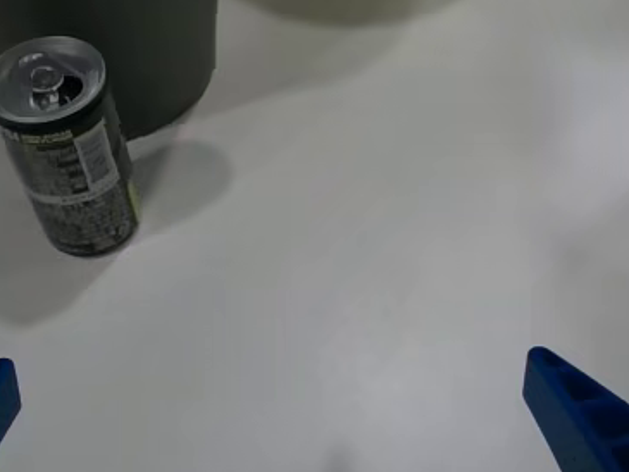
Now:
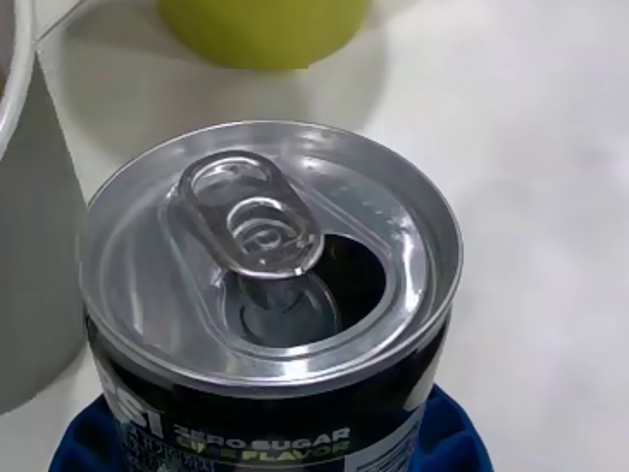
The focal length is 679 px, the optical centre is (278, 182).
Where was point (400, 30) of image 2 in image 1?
out of view
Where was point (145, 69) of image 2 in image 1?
out of view
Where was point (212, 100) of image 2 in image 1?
out of view
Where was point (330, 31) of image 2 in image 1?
out of view
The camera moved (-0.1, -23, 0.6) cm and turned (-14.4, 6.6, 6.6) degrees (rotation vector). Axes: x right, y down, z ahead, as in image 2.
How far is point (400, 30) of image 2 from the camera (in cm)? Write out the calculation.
In image 1: out of view, so can't triangulate
Depth by eye ≈ 48.3 cm
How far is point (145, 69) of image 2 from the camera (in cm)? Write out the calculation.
In image 1: out of view, so can't triangulate
Depth by eye ≈ 46.2 cm
